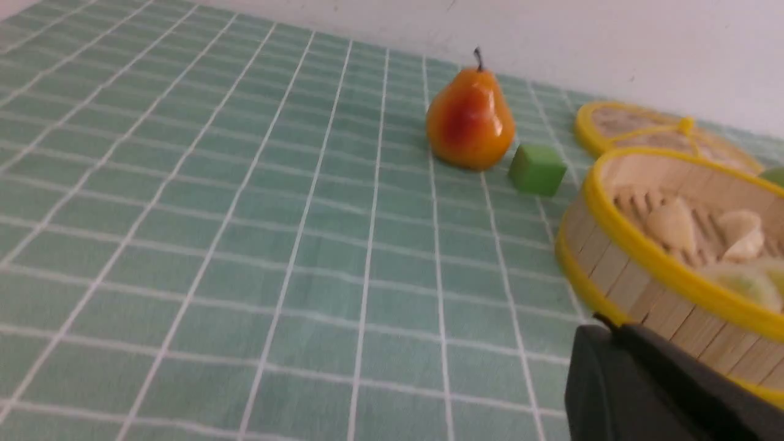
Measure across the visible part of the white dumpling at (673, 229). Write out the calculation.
Actual span ≈ 3.8 cm
Edges: (661, 206), (684, 251)
Span in pixels = √((684 − 661)² + (251 − 206)²) = 51 px
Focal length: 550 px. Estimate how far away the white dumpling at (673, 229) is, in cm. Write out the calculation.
Depth = focal length × actual span ÷ span in pixels = 550 × 3.8 ÷ 51 = 41.0 cm
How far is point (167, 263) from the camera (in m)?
0.317
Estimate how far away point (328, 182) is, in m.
0.429
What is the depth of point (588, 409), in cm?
10.0
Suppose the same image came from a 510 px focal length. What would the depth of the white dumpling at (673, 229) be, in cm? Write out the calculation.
Depth = focal length × actual span ÷ span in pixels = 510 × 3.8 ÷ 51 = 38.0 cm
